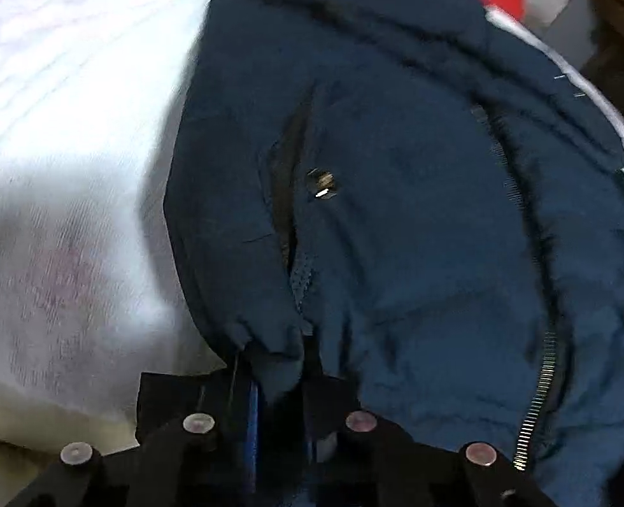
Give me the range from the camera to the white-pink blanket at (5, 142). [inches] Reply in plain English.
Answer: From the viewpoint of this photo, the white-pink blanket at (5, 142) is 6.2 in away.
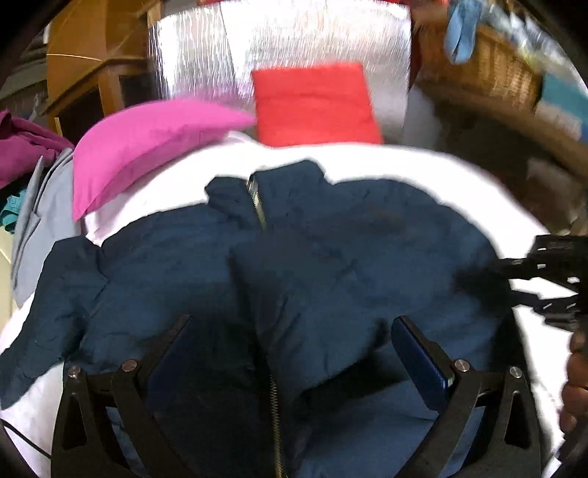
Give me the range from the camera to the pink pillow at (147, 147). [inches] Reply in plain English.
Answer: From the viewpoint of this photo, the pink pillow at (147, 147) is 12.0 in away.
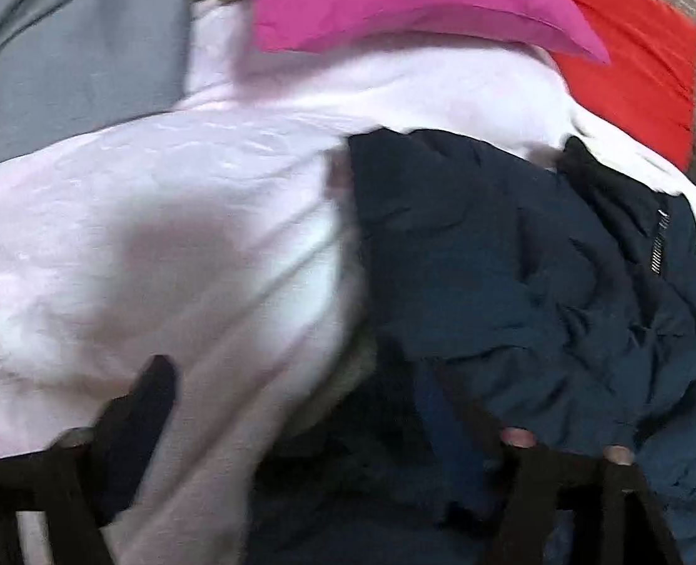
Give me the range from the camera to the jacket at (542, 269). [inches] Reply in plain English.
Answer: From the viewpoint of this photo, the jacket at (542, 269) is 7.0 in away.
